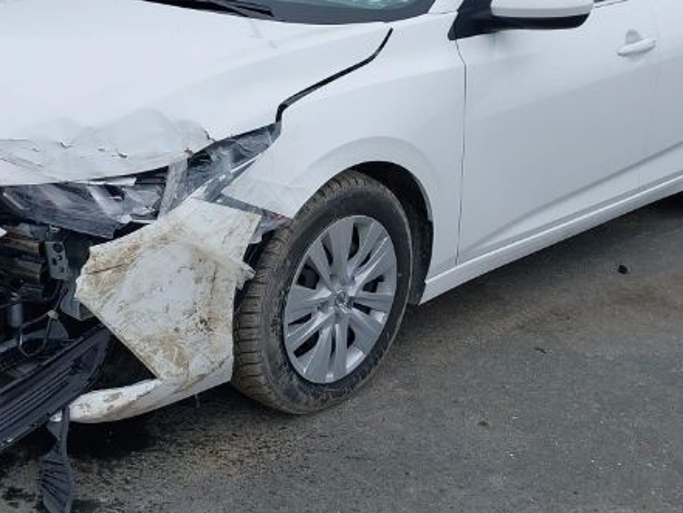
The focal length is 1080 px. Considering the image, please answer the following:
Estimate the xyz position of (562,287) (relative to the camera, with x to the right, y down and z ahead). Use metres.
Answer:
(0.92, 0.13, 4.65)

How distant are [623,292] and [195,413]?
2.07m

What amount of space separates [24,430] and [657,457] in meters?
1.87

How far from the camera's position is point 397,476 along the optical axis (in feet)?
10.4

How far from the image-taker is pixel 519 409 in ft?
11.9

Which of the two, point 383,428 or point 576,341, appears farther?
point 576,341

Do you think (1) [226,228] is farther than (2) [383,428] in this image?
No

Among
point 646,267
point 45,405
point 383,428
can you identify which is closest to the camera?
point 45,405

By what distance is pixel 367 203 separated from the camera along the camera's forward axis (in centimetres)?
332

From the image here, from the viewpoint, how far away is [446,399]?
3640mm

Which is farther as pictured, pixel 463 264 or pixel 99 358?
pixel 463 264

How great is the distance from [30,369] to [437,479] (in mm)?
1194

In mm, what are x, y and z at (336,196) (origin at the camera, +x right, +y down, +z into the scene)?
(-15, -178, 3189)

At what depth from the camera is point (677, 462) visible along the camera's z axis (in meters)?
3.38

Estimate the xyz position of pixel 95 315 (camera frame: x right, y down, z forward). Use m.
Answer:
(-0.64, 0.15, 2.77)

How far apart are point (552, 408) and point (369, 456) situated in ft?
2.36

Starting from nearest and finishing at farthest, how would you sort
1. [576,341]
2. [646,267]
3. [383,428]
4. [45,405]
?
[45,405], [383,428], [576,341], [646,267]

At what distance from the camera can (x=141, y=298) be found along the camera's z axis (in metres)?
2.80

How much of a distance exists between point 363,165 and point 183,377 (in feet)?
2.87

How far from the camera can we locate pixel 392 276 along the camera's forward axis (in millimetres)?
3538

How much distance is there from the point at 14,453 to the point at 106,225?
819 millimetres

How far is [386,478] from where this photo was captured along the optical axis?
3.17 m

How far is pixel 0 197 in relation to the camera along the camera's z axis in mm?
2779
